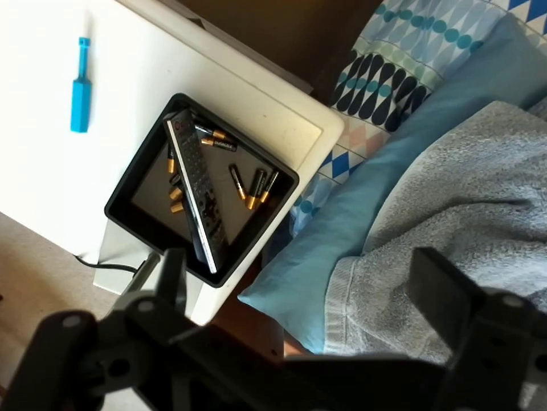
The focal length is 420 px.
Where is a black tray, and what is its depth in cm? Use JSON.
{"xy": [139, 172], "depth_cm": 50.7}
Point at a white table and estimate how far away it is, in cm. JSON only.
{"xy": [20, 137], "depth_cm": 55.9}
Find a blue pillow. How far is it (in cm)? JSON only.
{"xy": [315, 246], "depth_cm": 49.5}
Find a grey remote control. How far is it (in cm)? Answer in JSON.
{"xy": [199, 182], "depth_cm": 46.9}
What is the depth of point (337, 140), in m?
0.501
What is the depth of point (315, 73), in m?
1.069
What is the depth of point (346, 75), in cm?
60.0
